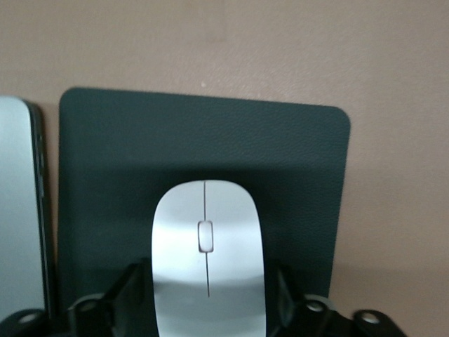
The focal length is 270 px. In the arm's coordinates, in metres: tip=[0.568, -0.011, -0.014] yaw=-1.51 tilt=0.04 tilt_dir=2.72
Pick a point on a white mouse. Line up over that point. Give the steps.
White mouse: pixel (207, 253)
Where the gripper would land: (209, 274)
Offset right in the picture ≈ 0.003 m
Offset up in the picture ≈ 0.027 m
Picture right, in the arm's axes = (cos(yaw), sin(yaw)) = (cos(-1.51), sin(-1.51)) = (0.061, -0.998)
Picture up, in the arm's axes = (-sin(yaw), cos(yaw)) = (0.998, 0.061)
Move = offset right · picture right + offset up · picture up = 0.003 · (0.061, -0.998) + 0.027 · (0.998, 0.061) = (0.027, -0.001) m
Target = tip + move = (0.568, -0.011) + (0.027, -0.001) = (0.595, -0.012) m
Length of the move = √(0.027² + (-0.001)²) = 0.027 m
Lined up before moving (within 0.02 m)? 0.027 ≥ 0.02, so no
